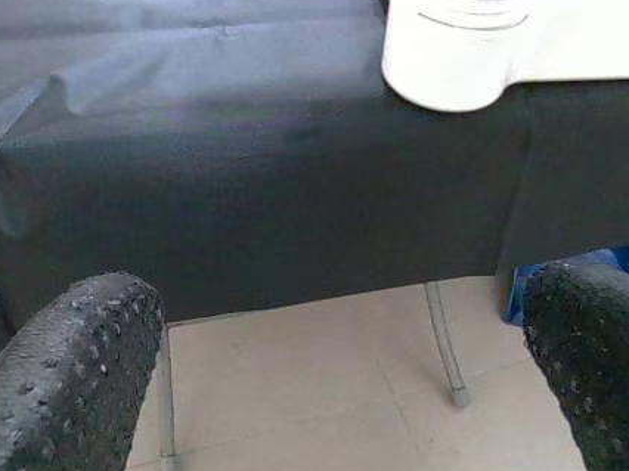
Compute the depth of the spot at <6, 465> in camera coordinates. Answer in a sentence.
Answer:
It's roughly 5.6 centimetres from the lens.
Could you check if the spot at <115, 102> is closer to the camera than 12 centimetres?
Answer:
no
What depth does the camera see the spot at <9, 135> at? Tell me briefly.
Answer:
26.9 centimetres, roughly.
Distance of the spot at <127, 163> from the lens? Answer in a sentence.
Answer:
The spot at <127, 163> sits about 27.9 centimetres away.
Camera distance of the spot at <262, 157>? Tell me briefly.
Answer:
Estimated at 29.0 centimetres.
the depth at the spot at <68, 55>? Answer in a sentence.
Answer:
Its depth is about 30.8 centimetres.
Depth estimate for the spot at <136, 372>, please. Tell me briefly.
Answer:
Depth: 8.7 centimetres.
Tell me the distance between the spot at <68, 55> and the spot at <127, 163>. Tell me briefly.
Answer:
approx 7.7 centimetres
